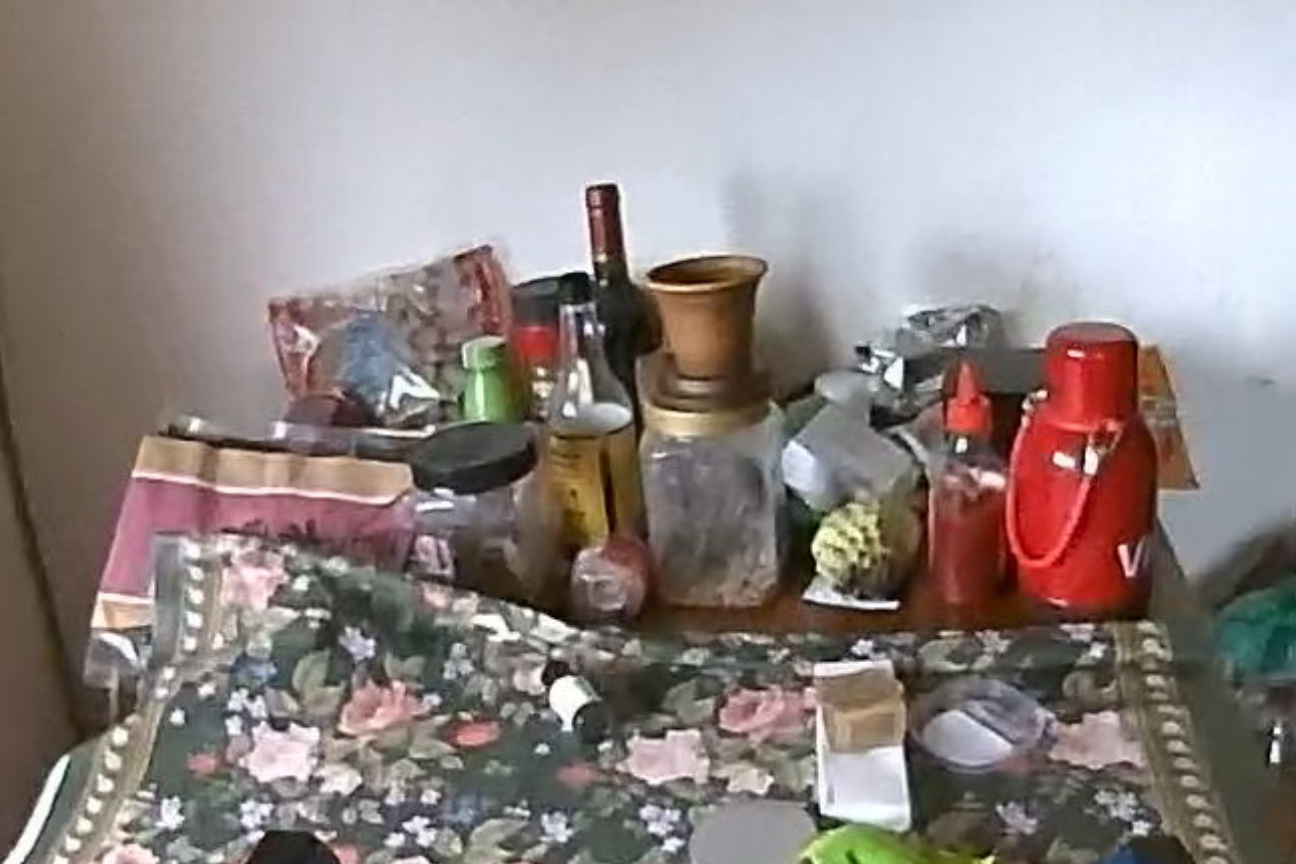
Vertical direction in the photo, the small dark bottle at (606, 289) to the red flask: down.
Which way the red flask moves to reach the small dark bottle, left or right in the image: left.
